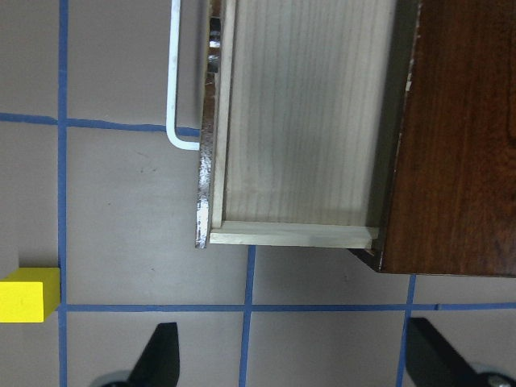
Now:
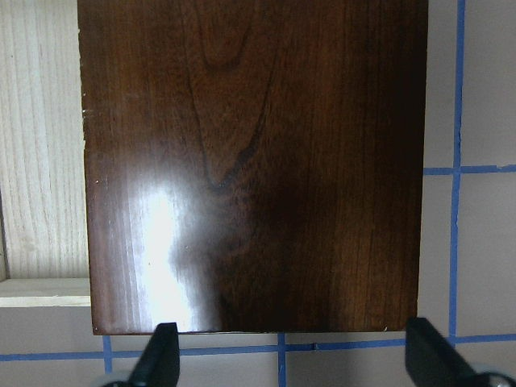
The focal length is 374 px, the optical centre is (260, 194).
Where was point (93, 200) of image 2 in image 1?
[406, 141]
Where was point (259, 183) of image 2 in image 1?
out of view
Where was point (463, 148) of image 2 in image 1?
out of view
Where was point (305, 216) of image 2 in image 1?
out of view
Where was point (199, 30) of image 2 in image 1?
out of view
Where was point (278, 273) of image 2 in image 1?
out of view
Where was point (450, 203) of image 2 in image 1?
out of view
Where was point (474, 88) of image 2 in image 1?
out of view
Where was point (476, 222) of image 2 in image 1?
out of view
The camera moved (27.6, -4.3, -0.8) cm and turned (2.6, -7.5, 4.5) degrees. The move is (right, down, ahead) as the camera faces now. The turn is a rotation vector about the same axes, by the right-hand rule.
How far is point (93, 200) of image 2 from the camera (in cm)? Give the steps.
Same point in image 1: (406, 141)
Lens distortion: small
Corrected for the turn = (406, 141) rotated by (-2.6, 7.5, -4.5) degrees = (460, 142)
Parallax in x = 460 - 93 = 367 px
Pixels from centre = 460 - 260 = 200 px
Depth = (focal length × move right - pixels from centre × move ahead) / parallax = (374 × 27.6 - 200 × (-0.8)) / 367 = (10322.4 - (-160)) / 367 = 10482.4 / 367 = 28.6 cm
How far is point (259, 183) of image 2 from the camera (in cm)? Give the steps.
Same point in image 1: out of view, so can't triangulate
Depth ≈ 28.8 cm
